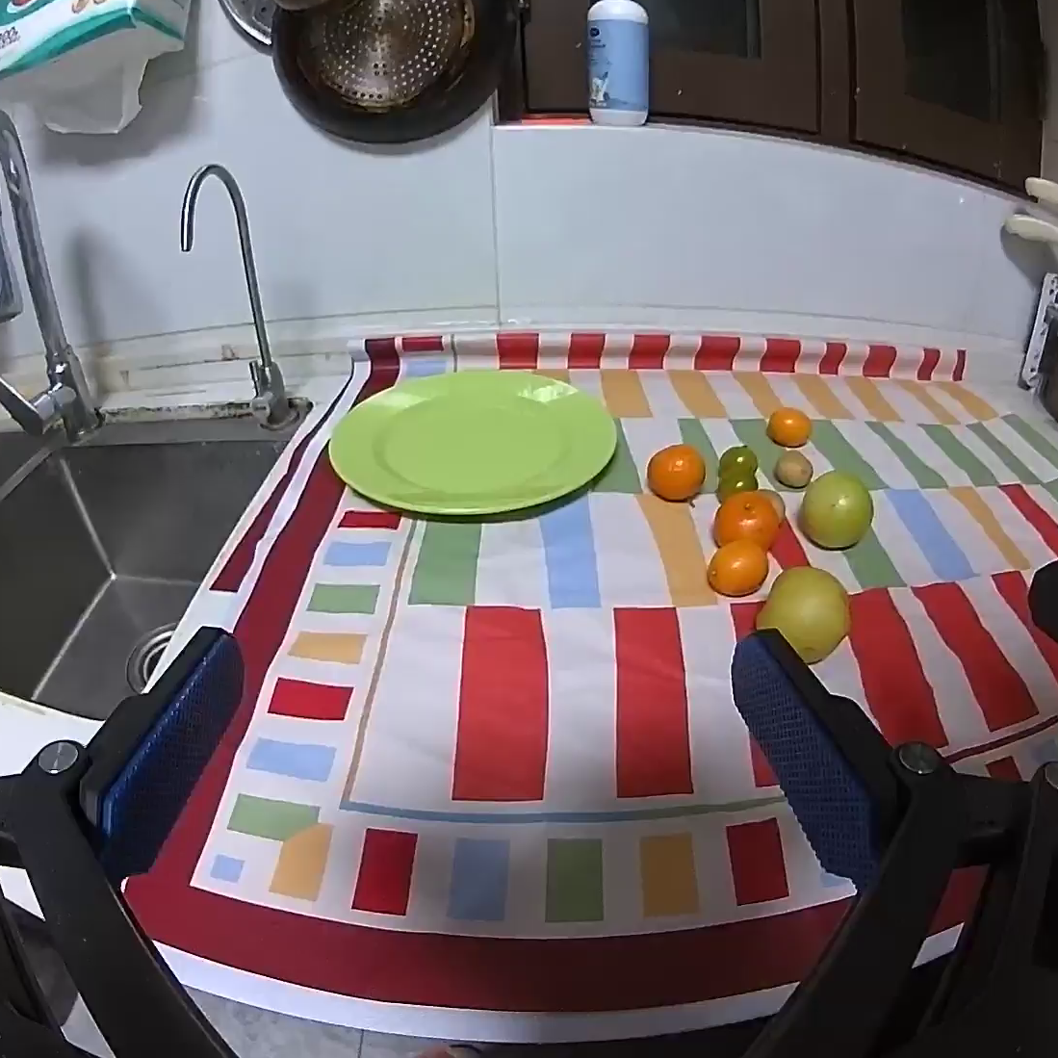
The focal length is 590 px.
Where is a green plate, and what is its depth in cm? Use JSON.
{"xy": [459, 442], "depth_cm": 47.1}
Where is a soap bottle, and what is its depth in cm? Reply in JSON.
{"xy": [615, 25], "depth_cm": 43.7}
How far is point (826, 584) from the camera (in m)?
0.256
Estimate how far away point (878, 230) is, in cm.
51.2
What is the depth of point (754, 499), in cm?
33.9
